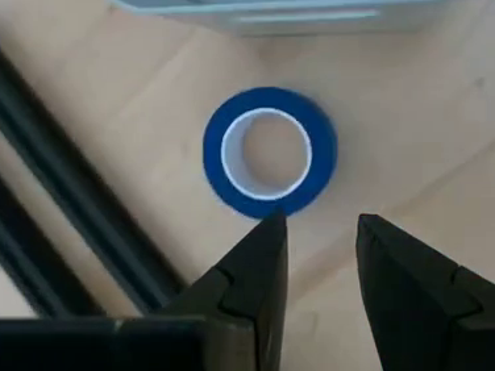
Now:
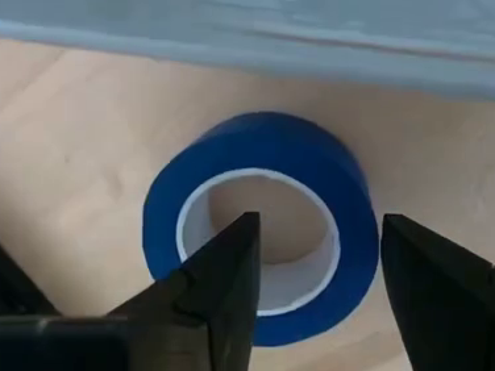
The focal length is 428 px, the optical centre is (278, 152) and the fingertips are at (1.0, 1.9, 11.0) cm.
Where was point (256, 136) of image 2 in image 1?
[263, 92]
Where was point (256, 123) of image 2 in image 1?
[263, 88]
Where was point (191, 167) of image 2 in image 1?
[227, 112]
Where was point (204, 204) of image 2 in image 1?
[237, 138]
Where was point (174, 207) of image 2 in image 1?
[218, 137]
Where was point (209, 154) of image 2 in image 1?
[237, 103]
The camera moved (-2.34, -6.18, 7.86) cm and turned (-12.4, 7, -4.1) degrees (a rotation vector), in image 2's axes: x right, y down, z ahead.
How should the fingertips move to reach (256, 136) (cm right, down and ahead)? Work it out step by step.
In image 1: (263, 92)
Lens distortion: small
Corrected for the turn = (263, 92) rotated by (12.4, -7, 4.1) degrees = (216, -11)
Disparity in y = -11 - 136 = -147 px
Pixels from centre = -11 - 152 = -163 px
Depth = (focal length * move down - pixels from centre * move ahead) / disparity = (428 * (-6.18) - (-163) * 7.86) / (-147) = (-2645.04 - (-1281.18)) / (-147) = -1363.86 / (-147) = 9.3 cm
Right of the camera = (x - centre x) * depth / focal length = (256 - 278) * 9.3 / 428 = -0.5 cm
Down from the camera = (y - centre y) * depth / focal length = (136 - 152) * 9.3 / 428 = -0.3 cm
Offset = (right, down, depth) - fingertips = (-0.5, -0.3, 9.3) - (1.0, 1.9, 11.0) = (-1.5, -2.2, -1.7) cm
Between the fingers? no
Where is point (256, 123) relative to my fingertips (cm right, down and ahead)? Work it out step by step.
In image 1: (263, 88)
Lens distortion: small
Corrected for the turn = (263, 88) rotated by (12.4, -7, 4.1) degrees = (216, -16)
Disparity in y = -16 - 123 = -139 px
Pixels from centre = -16 - 152 = -168 px
Depth = (focal length * move down - pixels from centre * move ahead) / disparity = (428 * (-6.18) - (-168) * 7.86) / (-139) = (-2645.04 - (-1320.48)) / (-139) = -1324.56 / (-139) = 9.5 cm
Right of the camera = (x - centre x) * depth / focal length = (256 - 278) * 9.5 / 428 = -0.5 cm
Down from the camera = (y - centre y) * depth / focal length = (123 - 152) * 9.5 / 428 = -0.6 cm
Offset = (right, down, depth) - fingertips = (-0.5, -0.6, 9.5) - (1.0, 1.9, 11.0) = (-1.5, -2.5, -1.5) cm
Between the fingers? no
